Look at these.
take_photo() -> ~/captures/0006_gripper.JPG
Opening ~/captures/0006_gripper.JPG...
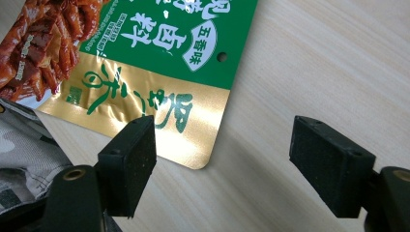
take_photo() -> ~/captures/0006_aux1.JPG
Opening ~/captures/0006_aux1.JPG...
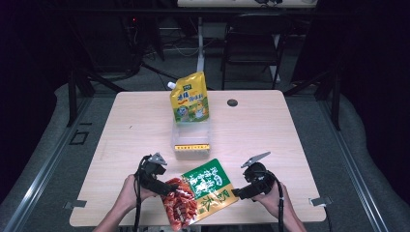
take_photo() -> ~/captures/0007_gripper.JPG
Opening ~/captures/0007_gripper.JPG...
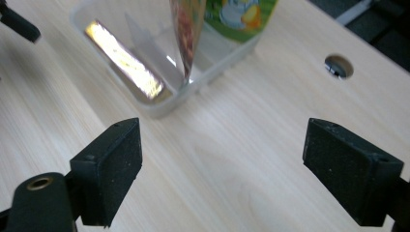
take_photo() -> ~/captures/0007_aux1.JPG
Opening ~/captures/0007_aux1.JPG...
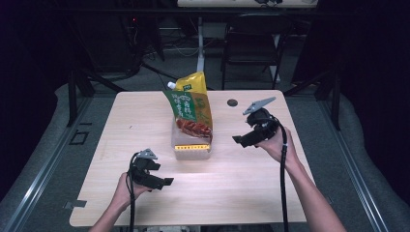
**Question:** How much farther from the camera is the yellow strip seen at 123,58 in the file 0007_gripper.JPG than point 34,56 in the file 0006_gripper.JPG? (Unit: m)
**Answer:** 0.054m

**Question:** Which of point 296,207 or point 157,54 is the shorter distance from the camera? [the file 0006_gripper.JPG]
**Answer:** point 296,207

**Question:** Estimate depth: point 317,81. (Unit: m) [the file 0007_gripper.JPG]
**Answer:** 0.331m

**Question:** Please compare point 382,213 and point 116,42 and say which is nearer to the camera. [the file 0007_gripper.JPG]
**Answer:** point 382,213

